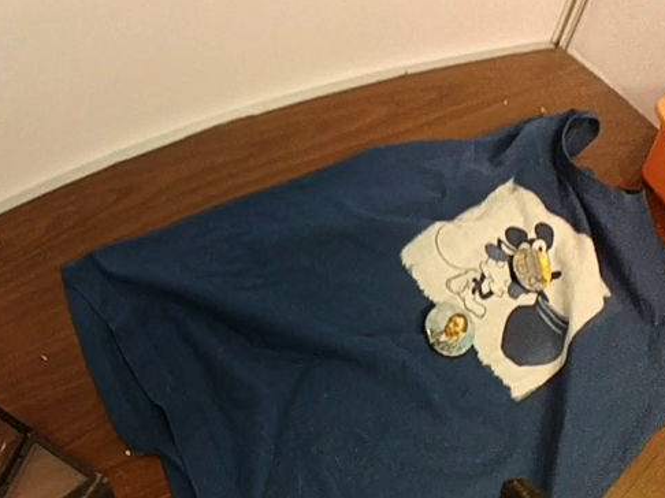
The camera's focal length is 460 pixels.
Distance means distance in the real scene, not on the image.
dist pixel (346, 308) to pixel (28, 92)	0.363 metres
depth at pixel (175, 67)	0.439 metres
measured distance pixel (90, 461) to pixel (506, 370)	0.329 metres
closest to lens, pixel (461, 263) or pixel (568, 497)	pixel (568, 497)
